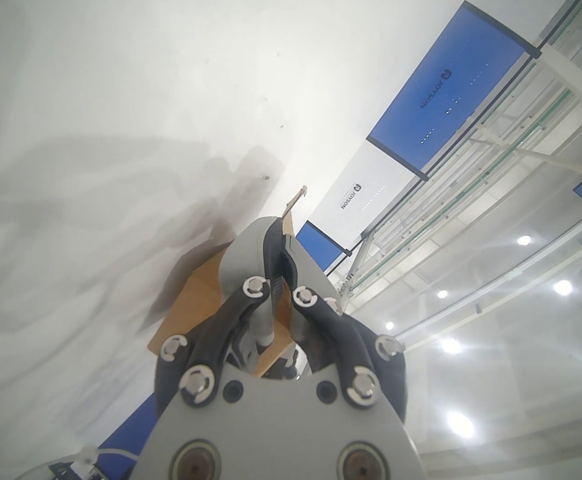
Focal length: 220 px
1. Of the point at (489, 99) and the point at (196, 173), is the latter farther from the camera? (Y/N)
N
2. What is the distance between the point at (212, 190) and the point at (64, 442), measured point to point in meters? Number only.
0.29
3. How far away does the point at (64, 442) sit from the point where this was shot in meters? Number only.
0.17
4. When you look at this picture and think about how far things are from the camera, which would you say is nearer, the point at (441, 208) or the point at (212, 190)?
point at (212, 190)
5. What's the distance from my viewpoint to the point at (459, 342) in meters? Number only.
3.91
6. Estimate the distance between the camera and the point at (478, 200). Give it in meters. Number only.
4.44
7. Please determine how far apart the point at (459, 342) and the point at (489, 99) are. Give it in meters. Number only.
3.85
